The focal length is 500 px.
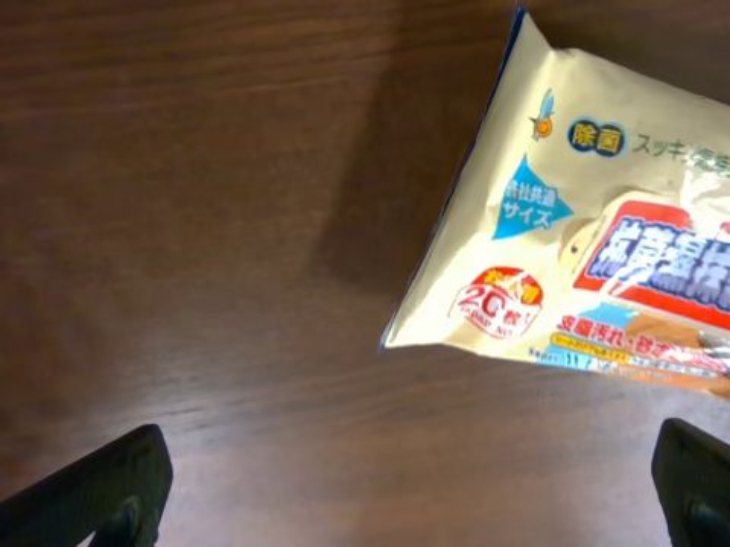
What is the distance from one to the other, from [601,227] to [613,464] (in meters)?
0.164

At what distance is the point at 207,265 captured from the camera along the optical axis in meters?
0.233

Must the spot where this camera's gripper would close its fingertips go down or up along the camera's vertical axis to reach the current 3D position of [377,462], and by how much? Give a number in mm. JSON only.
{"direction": "down", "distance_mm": 70}

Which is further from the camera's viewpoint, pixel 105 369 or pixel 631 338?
pixel 105 369

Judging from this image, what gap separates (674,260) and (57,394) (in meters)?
0.299

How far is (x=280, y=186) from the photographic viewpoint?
21.6 cm

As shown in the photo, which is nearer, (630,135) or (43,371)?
(630,135)

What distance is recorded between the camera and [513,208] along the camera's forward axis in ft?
0.562

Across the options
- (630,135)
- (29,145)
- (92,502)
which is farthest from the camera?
(29,145)

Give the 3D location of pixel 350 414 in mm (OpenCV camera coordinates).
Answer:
(-7, 74, 261)

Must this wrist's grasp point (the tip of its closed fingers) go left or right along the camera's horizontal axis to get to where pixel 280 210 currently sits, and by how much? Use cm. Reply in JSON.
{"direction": "left", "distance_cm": 4.5}

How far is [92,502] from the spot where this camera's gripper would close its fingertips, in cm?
5.2

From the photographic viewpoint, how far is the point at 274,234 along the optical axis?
0.739ft

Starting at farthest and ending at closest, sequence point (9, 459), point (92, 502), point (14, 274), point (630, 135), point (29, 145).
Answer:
point (9, 459) → point (14, 274) → point (29, 145) → point (630, 135) → point (92, 502)

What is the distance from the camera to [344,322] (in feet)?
0.788

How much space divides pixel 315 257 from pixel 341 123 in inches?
2.38

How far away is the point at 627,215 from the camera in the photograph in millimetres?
173

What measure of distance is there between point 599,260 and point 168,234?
18.4cm

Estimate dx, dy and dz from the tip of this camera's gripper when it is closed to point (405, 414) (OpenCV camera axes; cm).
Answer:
(1.3, 4.0, 16.4)

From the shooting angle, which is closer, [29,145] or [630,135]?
[630,135]

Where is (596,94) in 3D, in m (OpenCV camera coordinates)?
(0.082, -0.063, 0.166)

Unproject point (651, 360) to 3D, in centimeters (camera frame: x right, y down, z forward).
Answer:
(12.5, 3.8, 20.4)

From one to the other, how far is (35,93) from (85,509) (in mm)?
192

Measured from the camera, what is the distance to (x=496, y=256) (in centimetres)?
18.0

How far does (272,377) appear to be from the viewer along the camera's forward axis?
10.02 inches

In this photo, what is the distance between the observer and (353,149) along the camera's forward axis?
20.8 cm

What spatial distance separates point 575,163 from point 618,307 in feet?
0.218
